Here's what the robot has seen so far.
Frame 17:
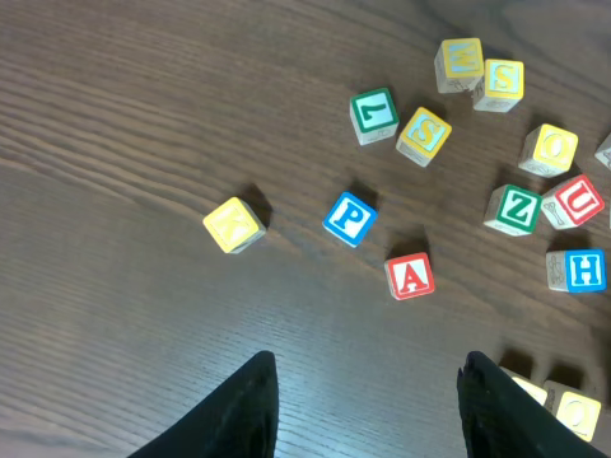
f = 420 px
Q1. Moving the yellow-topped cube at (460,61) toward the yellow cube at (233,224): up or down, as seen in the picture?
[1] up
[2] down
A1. [2] down

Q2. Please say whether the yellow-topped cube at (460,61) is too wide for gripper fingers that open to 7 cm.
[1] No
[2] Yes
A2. [1] No

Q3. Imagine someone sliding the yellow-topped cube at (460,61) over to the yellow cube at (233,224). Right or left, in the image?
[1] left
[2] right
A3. [1] left

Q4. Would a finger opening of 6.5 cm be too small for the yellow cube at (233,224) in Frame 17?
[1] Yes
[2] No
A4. [2] No

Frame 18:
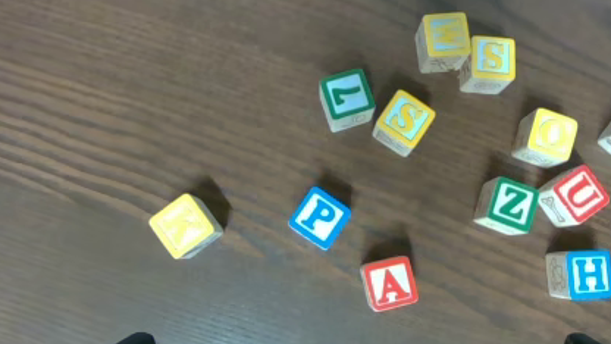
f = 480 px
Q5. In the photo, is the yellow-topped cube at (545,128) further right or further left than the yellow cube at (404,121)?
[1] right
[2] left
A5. [1] right

